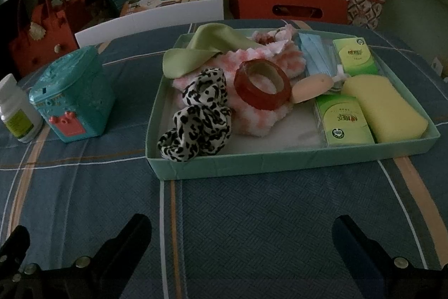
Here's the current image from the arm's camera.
- Which side of the image has the matt cardboard tray at pixel x=293, y=143 in it, left or right?
- right
- Would shifting the glossy red tape roll a little to the left in the picture bring it closer to the yellow sponge there?
- no
- If this photo were flipped horizontally, which side of the leopard-print fabric scrunchie would the yellow sponge appear on, left or right?
- left
